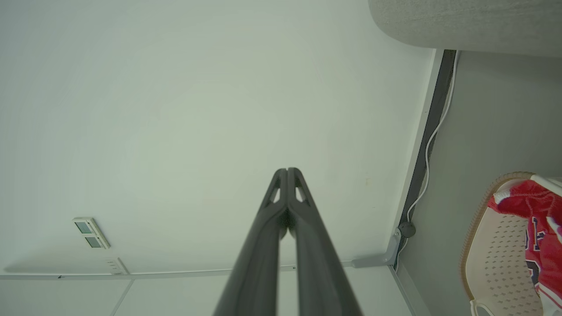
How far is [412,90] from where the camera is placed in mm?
593

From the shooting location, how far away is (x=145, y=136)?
2.071 feet

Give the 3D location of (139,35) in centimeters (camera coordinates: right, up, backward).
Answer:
(-34.0, 29.2, -50.9)

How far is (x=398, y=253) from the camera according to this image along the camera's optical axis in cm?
86.9

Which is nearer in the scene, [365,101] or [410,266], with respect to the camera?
[365,101]

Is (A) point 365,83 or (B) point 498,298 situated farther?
(A) point 365,83

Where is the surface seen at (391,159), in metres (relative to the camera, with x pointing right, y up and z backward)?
(0.356, -0.011, -0.695)

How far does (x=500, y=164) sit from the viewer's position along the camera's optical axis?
0.45m

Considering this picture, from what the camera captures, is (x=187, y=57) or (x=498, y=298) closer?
(x=498, y=298)

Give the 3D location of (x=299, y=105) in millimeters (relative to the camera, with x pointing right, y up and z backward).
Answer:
(53, 143, -609)

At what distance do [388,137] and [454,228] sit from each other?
31.2 cm

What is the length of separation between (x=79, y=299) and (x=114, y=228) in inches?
14.07

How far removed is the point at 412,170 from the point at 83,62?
3.247 ft

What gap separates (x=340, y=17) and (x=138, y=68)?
51.6cm

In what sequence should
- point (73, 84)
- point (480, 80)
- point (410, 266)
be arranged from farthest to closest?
1. point (410, 266)
2. point (73, 84)
3. point (480, 80)

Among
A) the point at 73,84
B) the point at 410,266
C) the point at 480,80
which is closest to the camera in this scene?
the point at 480,80

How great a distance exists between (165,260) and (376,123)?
95.0cm

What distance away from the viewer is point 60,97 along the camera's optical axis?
569mm

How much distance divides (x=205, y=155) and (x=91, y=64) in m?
0.37

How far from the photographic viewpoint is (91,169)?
67.7 cm

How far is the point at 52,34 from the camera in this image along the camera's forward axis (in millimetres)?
495

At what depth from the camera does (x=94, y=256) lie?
865mm

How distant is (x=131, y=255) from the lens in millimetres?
866
